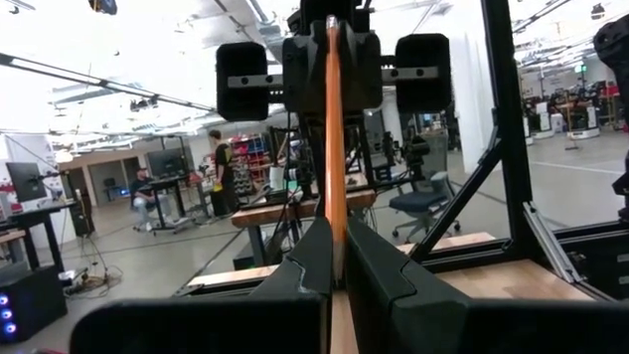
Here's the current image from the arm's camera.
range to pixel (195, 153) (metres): 5.3
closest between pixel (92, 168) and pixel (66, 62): pixel (66, 62)
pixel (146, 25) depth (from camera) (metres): 3.9
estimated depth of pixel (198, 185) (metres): 5.1
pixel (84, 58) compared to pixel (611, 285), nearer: pixel (611, 285)
